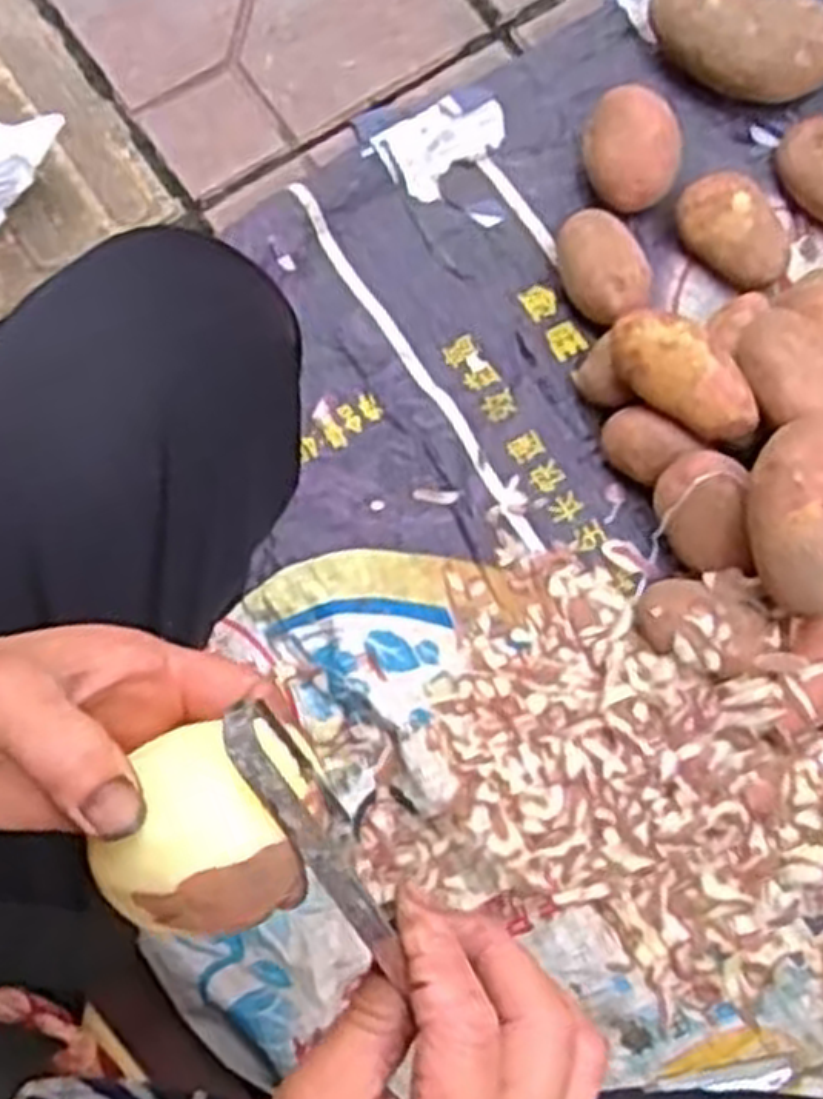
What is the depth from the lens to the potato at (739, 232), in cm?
90.0
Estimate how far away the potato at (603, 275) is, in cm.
89.9
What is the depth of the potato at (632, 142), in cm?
91.7
